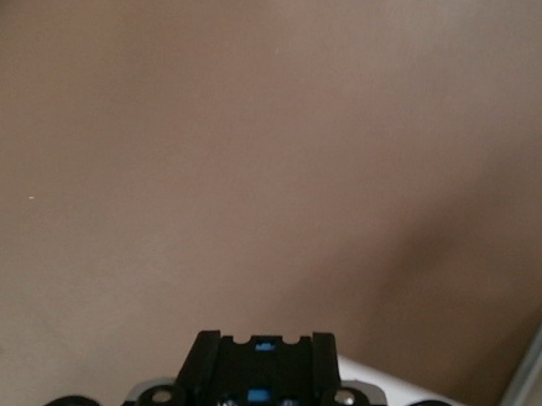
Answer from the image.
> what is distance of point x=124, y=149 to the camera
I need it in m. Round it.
Around 0.50 meters.
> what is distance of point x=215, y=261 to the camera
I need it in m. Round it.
Around 0.50 meters.
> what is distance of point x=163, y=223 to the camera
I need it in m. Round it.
Around 0.51 meters.
